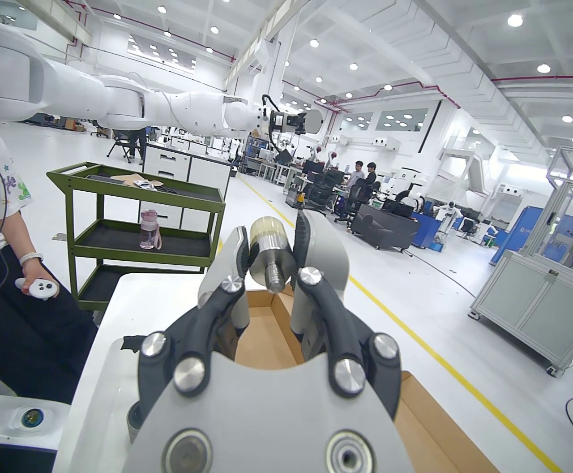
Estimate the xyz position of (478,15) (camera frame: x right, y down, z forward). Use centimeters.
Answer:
(287.3, -305.1, 264.2)

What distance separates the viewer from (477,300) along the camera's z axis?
2072mm

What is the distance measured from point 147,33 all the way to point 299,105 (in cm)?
471.1

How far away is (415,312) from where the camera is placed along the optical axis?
1958 millimetres

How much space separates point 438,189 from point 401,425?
6.729m

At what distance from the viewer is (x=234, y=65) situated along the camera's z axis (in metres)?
6.078

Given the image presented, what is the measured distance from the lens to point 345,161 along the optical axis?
6.706 meters

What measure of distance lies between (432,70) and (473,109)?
1.486 m

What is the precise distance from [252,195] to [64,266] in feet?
11.445

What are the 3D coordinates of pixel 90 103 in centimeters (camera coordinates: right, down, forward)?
(-37.8, -24.4, 40.0)

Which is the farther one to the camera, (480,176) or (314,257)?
(480,176)

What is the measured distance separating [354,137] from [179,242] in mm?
6786

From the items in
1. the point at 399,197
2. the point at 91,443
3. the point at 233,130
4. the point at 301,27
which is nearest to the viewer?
the point at 91,443

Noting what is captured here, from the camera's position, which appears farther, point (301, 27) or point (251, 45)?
point (251, 45)

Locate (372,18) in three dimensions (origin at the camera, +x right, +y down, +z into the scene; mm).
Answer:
(1429, -3237, 3101)

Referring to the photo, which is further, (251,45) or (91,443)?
(251,45)

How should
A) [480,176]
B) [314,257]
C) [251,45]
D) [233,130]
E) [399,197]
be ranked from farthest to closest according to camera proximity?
[480,176]
[251,45]
[399,197]
[233,130]
[314,257]

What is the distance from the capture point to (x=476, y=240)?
224.47 inches

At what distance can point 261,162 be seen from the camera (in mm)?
6258

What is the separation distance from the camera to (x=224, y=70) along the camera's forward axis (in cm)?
641.0

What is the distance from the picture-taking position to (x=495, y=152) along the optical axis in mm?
5799

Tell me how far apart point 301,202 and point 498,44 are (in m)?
4.255

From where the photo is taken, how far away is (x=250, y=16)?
4.422m
